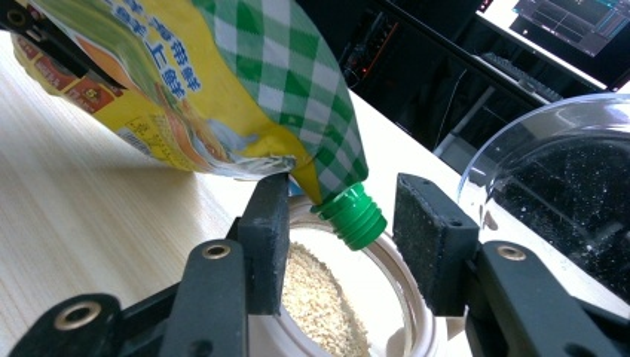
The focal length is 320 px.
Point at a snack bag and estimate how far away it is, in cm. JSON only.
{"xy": [231, 106], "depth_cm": 10.4}
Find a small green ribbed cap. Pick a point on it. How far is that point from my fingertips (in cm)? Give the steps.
Where the fingertips would meet: at (339, 203), depth ≈ 11.2 cm
Small green ribbed cap: at (351, 211), depth ≈ 9.8 cm
Ahead = object depth − fingertip depth = 9.8 − 11.2 = -1.4 cm
Right of the fingertips ≈ 0.2 cm
Down from the fingertips ≈ 0.2 cm
Total distance = √(ahead² + right² + down²) = √((-1.4)² + 0.2² + 0.2²) = 1.4 cm
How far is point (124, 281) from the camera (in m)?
0.169
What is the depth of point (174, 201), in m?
0.222
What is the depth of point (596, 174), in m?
0.116
